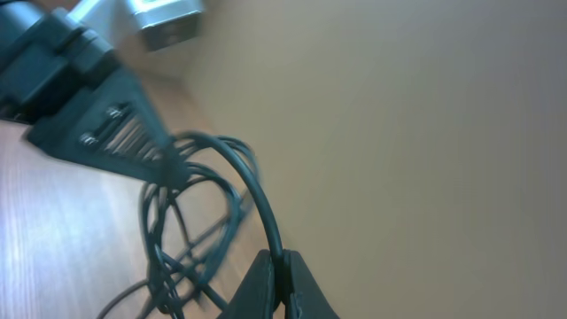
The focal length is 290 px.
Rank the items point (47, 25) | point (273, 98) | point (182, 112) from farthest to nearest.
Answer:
point (182, 112) > point (273, 98) > point (47, 25)

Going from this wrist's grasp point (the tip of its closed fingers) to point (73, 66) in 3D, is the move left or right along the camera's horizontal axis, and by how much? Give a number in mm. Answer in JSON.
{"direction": "left", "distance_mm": 102}

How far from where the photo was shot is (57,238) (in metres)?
0.47

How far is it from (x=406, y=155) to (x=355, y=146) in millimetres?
111

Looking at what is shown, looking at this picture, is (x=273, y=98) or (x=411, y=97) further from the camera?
(x=273, y=98)

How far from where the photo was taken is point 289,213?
773 millimetres

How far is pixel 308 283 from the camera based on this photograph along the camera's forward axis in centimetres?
6.8

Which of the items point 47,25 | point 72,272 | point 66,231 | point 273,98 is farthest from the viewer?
point 273,98

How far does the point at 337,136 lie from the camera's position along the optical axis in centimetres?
68.0

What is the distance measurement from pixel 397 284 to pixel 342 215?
0.18 m

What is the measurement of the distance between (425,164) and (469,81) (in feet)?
0.55

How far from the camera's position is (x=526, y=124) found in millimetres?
463

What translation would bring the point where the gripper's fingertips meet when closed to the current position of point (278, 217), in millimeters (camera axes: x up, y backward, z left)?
(-127, -701, 5)

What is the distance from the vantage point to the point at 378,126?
2.030 feet

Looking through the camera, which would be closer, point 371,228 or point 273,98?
point 371,228

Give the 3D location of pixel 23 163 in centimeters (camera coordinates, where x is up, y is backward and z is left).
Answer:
(-0.8, -53.0, 47.9)

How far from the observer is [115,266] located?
1.615ft

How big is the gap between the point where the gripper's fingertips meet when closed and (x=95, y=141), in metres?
0.14

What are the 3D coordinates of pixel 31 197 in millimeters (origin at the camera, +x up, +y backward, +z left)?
(-67, -495, 434)

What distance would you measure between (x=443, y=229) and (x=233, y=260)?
436 millimetres

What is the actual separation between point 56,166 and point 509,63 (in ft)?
2.78

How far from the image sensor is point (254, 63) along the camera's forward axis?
0.84 metres

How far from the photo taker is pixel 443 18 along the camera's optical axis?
1.750ft

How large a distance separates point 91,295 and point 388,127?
614 millimetres

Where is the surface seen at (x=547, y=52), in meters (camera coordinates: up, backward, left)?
(0.166, -0.446, -0.417)

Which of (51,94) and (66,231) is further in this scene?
(66,231)

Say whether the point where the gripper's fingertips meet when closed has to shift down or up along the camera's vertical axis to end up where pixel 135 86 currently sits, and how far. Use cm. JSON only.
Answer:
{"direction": "up", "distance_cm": 7.8}
